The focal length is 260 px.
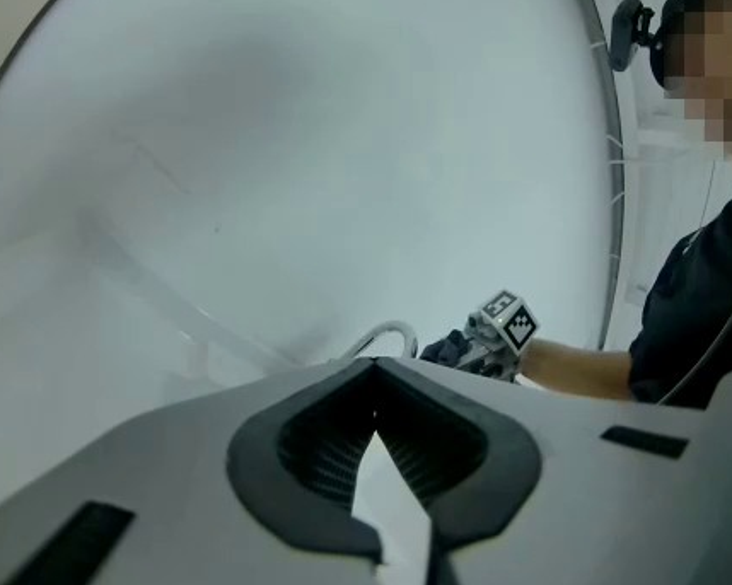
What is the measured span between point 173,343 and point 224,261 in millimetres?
160

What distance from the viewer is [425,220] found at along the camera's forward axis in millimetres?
557

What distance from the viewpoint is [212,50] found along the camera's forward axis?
0.23 metres

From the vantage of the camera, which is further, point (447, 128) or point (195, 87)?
point (447, 128)

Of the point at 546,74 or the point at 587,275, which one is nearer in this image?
the point at 546,74

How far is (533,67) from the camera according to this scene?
536mm

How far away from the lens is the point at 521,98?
564mm

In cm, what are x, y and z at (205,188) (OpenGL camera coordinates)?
(-24.4, 14.6, -32.9)

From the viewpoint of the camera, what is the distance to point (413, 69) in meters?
0.38

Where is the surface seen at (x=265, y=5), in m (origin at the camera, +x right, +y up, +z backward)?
(-0.162, 0.422, -0.225)

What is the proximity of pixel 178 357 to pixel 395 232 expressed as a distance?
0.47 metres

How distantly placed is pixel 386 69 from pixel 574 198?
45.10 inches

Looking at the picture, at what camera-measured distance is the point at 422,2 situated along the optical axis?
1.034 feet

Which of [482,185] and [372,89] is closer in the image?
[372,89]

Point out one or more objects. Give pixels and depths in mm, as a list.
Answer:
- faucet [393,326]: 616 mm

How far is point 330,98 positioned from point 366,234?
10.34 inches

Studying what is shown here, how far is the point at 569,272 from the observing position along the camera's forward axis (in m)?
1.22

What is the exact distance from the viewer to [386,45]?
0.34 m
